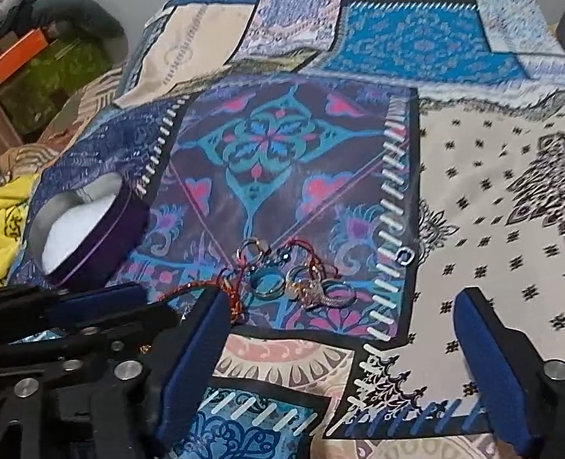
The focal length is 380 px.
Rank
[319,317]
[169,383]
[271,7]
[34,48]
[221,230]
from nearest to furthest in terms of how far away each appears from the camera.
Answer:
[169,383], [319,317], [221,230], [271,7], [34,48]

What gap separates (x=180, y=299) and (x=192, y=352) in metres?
0.144

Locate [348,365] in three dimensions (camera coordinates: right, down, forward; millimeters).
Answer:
(30, 66, 175)

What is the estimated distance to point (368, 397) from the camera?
5.90 inches

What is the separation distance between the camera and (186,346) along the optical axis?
0.087 metres

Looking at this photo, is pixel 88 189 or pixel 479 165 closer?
pixel 479 165

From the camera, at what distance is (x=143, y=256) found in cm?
25.5

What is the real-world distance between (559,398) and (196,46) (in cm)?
68.2

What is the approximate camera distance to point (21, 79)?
1269mm

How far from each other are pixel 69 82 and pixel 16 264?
58.17 inches

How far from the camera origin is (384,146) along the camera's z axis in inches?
9.21

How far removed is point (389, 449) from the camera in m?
0.123

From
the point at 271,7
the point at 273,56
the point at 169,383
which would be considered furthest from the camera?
the point at 271,7

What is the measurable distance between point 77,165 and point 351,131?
0.283 metres

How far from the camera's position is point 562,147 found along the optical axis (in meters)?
0.167

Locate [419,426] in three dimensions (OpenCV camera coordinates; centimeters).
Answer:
(4.7, 7.4, 12.0)

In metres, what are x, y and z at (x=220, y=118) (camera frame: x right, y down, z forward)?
(-0.052, -0.089, 0.299)

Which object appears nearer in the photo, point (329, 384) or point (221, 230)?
point (329, 384)

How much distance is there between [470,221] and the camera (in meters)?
0.194

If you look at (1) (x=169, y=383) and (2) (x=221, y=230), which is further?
(2) (x=221, y=230)

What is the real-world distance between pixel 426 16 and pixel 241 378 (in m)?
0.564

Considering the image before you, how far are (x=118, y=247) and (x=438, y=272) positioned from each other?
20.5cm

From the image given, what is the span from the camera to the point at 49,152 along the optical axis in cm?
89.4
